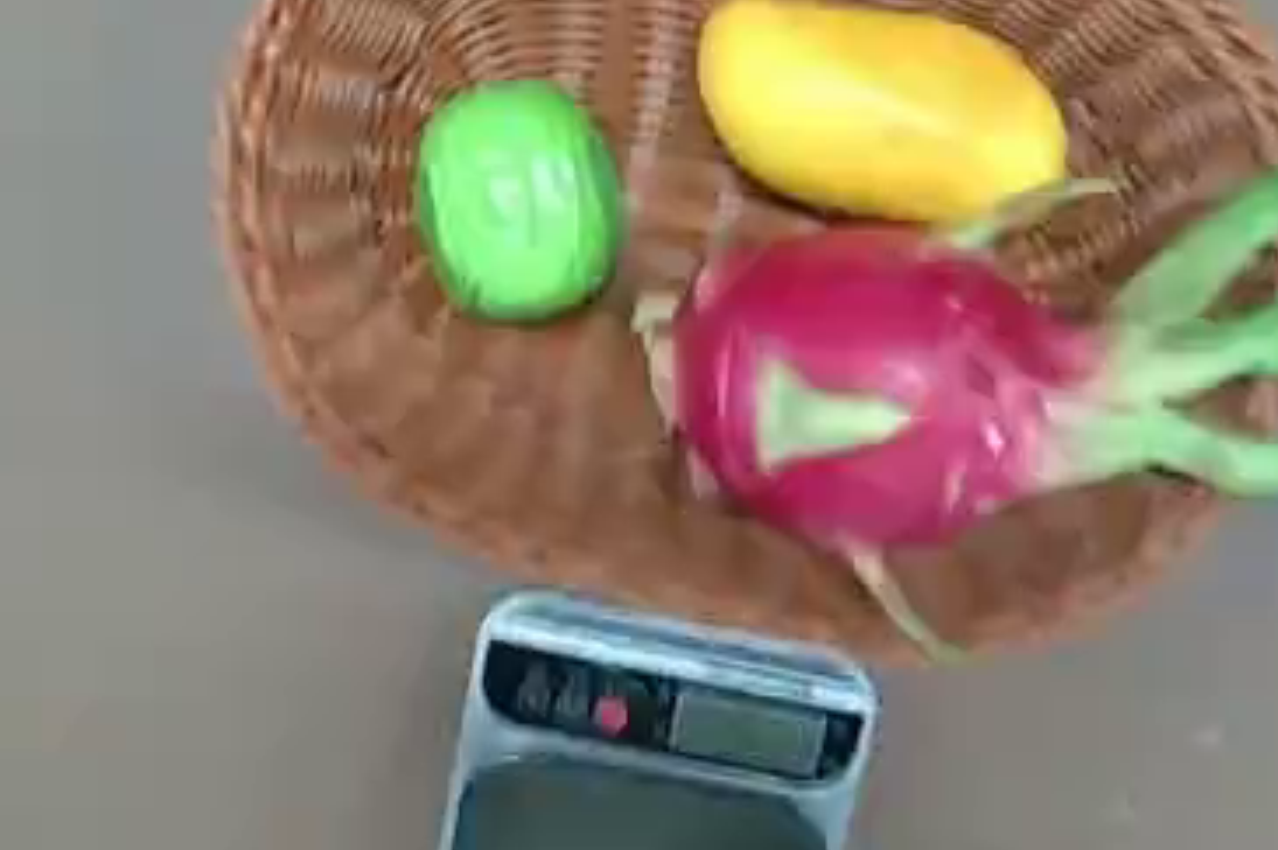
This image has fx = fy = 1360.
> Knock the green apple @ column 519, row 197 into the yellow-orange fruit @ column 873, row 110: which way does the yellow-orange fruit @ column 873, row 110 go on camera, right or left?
right
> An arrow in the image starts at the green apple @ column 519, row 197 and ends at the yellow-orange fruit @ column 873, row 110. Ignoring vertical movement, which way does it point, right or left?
right
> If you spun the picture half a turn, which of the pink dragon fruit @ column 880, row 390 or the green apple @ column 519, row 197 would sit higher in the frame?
the pink dragon fruit
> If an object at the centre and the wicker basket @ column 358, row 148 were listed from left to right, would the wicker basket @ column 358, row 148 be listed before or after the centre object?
before
